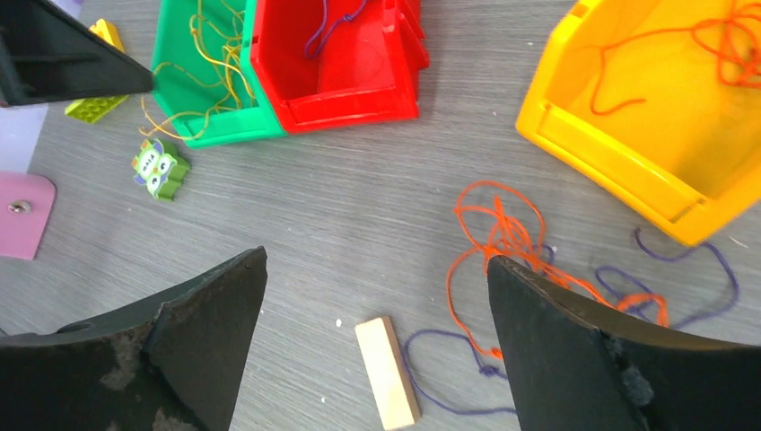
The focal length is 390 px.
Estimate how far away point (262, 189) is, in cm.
37.4
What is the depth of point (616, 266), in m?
0.241
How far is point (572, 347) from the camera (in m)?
0.083
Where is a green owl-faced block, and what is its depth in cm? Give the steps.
Position in the image: (160, 169)
Edges: (146, 187), (174, 145)
Apparent size = √((174 − 146)² + (187 − 145)²) = 50 px
Real size ≈ 5.4 cm
Depth = focal length × real size / apparent size = 390 × 5.4 / 50 = 42.1 cm
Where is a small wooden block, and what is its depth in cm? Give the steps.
Position in the image: (388, 370)
Edges: (369, 379), (405, 368)
Apparent size = √((405 − 369)² + (379 − 368)²) = 38 px
Real size ≈ 2.8 cm
Depth = focal length × real size / apparent size = 390 × 2.8 / 38 = 28.7 cm
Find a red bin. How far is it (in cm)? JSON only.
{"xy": [359, 99], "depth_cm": 29.1}
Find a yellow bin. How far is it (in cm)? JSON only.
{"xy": [620, 171], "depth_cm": 21.4}
